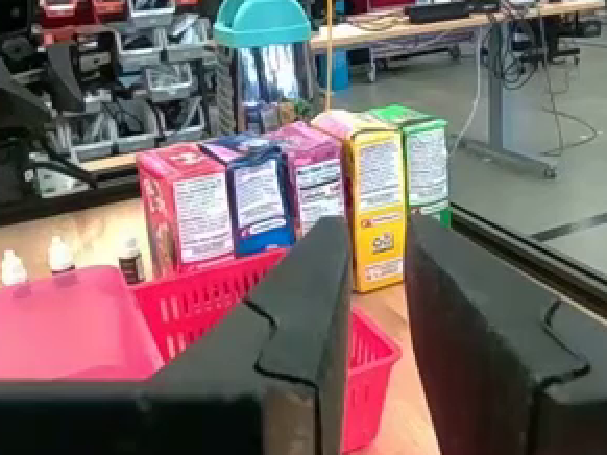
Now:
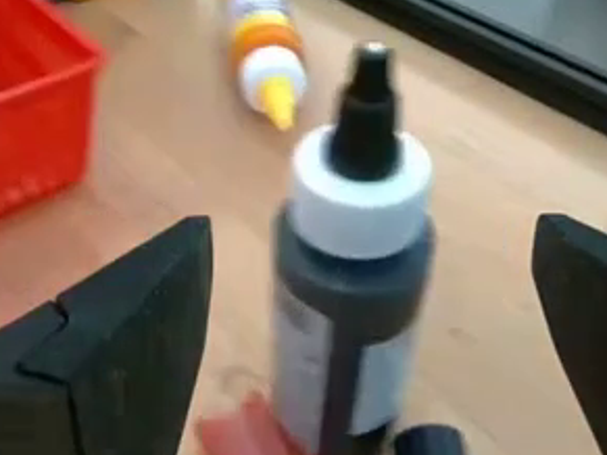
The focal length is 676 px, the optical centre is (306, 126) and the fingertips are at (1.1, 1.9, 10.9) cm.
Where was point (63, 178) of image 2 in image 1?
[361, 442]
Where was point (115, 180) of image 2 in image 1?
[395, 447]
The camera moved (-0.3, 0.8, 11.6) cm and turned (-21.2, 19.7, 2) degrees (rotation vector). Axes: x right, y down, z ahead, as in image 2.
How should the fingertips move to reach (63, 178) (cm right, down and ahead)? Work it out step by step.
Same point in image 1: (361, 442)
Lens distortion: small
Corrected for the turn = (361, 442) rotated by (21.2, -19.7, -2) degrees = (134, 176)
Parallax in x = 134 − 63 = 71 px
Pixels from centre = 134 − 306 = -172 px
Depth = (focal length × move right − pixels from centre × move ahead) / parallax = (676 × (-0.3) − (-172) × 11.6) / 71 = (-202.8 − (-1995.2)) / 71 = 1792.4 / 71 = 25.2 cm
Right of the camera = (x − centre x) × depth / focal length = (63 − 306) × 25.2 / 676 = -9.1 cm
Down from the camera = (y − centre y) × depth / focal length = (178 − 126) × 25.2 / 676 = 1.9 cm
Offset = (right, down, depth) − fingertips = (-9.1, 1.9, 25.2) − (1.1, 1.9, 10.9) = (-10.2, 0.0, 14.3) cm
Is that point where the fingertips would close? no
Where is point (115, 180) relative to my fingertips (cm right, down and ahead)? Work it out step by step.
Same point in image 1: (395, 447)
Lens distortion: small
Corrected for the turn = (395, 447) rotated by (21.2, -19.7, -2) degrees = (166, 177)
Parallax in x = 166 − 115 = 51 px
Pixels from centre = 166 − 306 = -140 px
Depth = (focal length × move right − pixels from centre × move ahead) / parallax = (676 × (-0.3) − (-140) × 11.6) / 51 = (-202.8 − (-1624)) / 51 = 1421.2 / 51 = 27.9 cm
Right of the camera = (x − centre x) × depth / focal length = (115 − 306) × 27.9 / 676 = -7.9 cm
Down from the camera = (y − centre y) × depth / focal length = (180 − 126) × 27.9 / 676 = 2.2 cm
Offset = (right, down, depth) − fingertips = (-7.9, 2.2, 27.9) − (1.1, 1.9, 10.9) = (-9.0, 0.3, 17.0) cm
Is that point where the fingertips would close? no
